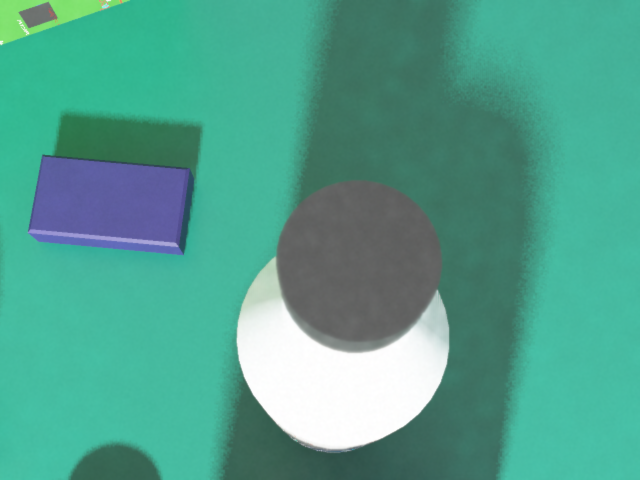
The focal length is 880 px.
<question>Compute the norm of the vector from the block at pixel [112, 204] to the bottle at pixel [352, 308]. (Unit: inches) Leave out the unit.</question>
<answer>9.7</answer>
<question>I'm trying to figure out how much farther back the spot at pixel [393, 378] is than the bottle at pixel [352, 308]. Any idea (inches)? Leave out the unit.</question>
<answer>2.3</answer>
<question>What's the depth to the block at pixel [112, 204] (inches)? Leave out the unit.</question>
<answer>15.1</answer>
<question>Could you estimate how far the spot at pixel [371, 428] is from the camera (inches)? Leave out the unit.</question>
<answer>9.3</answer>
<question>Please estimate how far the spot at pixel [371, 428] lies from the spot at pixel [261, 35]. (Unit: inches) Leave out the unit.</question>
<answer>9.6</answer>
